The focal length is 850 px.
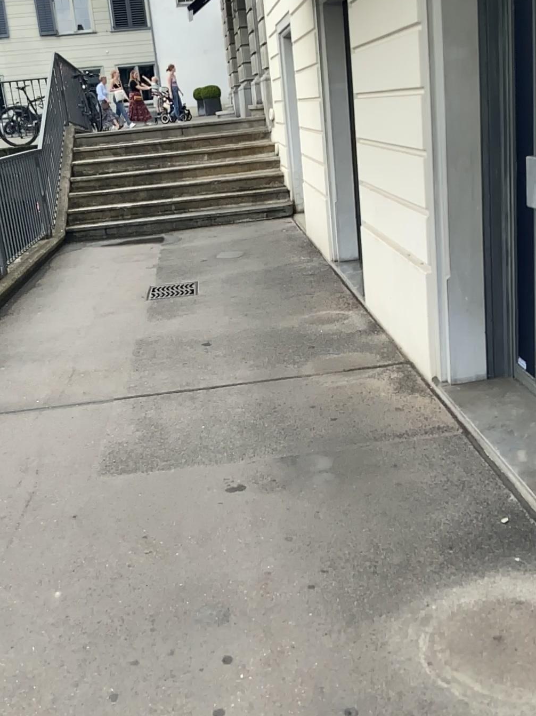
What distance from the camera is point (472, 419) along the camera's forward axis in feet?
11.9

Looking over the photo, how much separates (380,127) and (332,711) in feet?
10.9

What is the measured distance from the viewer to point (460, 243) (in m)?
3.85

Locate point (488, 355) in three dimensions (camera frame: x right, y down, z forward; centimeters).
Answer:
(104, -1, 400)

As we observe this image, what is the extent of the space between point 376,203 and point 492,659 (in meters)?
3.21

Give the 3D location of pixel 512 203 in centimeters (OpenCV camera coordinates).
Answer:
(108, -68, 371)

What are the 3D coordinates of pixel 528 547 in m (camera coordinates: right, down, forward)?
(0.81, 0.59, 2.66)

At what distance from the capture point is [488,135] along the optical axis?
12.2 feet

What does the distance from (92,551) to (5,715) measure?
2.59 feet

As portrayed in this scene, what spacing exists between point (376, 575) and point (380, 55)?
2.89 metres

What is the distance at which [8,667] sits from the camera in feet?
7.78

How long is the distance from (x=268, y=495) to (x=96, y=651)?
0.99 meters

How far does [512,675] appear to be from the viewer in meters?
2.12

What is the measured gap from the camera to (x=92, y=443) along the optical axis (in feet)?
12.7

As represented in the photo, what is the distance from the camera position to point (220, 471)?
11.4 feet

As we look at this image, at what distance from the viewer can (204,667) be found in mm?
2298

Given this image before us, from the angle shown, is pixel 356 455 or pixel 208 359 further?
pixel 208 359

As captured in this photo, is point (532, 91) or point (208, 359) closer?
point (532, 91)

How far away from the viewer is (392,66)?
4.20 meters

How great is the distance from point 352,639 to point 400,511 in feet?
2.38
